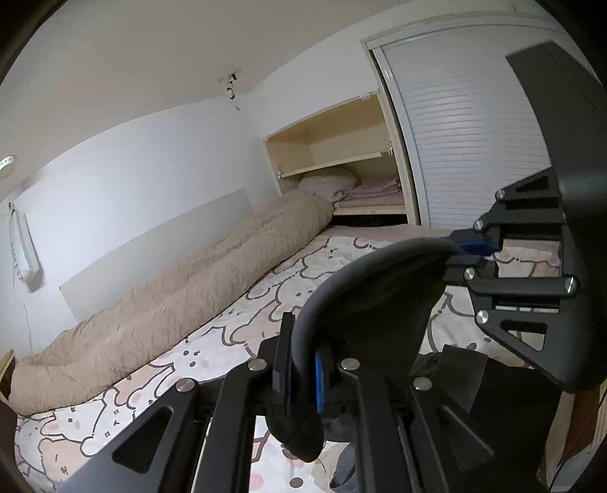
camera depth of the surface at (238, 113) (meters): 1.147
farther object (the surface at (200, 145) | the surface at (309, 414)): surface at (200, 145)
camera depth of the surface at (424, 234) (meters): 0.823
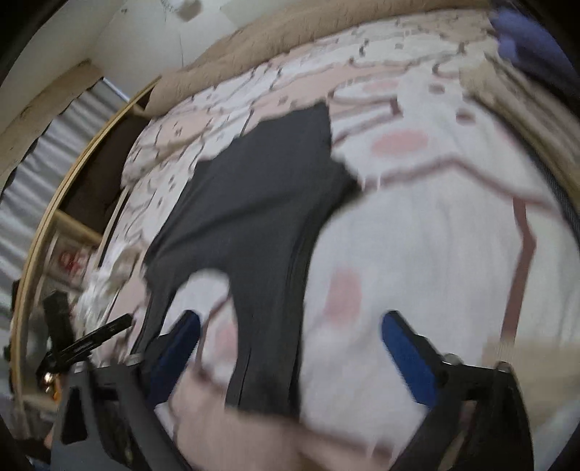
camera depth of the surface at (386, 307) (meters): 0.133
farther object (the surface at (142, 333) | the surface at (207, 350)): surface at (142, 333)
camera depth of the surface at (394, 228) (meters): 0.156
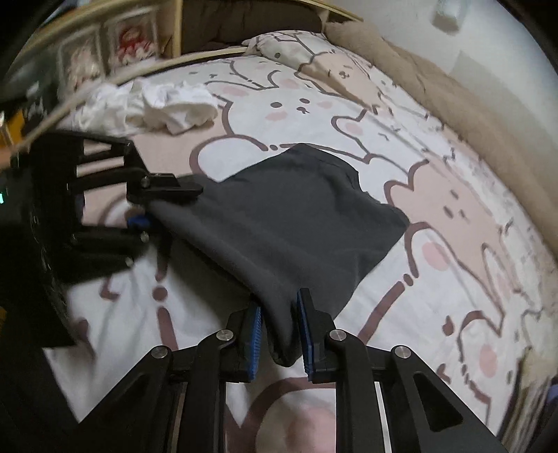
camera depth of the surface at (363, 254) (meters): 0.184
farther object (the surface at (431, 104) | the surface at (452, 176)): surface at (431, 104)
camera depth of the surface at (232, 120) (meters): 0.296
